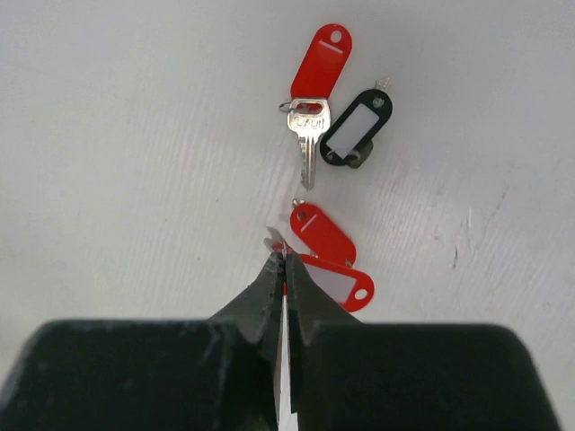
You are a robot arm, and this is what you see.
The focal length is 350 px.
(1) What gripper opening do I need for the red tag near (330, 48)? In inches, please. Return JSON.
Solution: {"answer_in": 0.8}
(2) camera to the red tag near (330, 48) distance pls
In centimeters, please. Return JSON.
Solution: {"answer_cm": 19.2}
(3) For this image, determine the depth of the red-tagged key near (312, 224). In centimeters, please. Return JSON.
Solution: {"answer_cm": 21.1}
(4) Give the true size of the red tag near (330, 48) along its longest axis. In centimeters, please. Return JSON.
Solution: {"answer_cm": 4.1}
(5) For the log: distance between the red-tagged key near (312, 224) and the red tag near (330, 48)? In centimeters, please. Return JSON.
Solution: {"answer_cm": 10.0}
